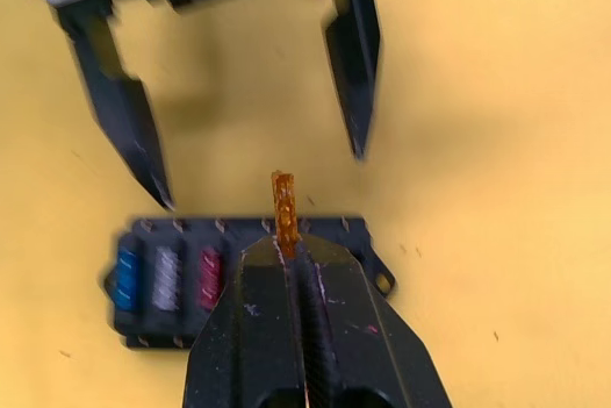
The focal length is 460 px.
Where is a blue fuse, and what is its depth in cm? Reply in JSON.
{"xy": [127, 264], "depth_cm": 16.1}
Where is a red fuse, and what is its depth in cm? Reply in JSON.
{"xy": [209, 285], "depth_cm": 15.8}
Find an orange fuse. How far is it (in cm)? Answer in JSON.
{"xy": [287, 233], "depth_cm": 9.1}
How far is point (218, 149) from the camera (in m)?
0.19
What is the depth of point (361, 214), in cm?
18.1
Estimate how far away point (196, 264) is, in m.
0.16
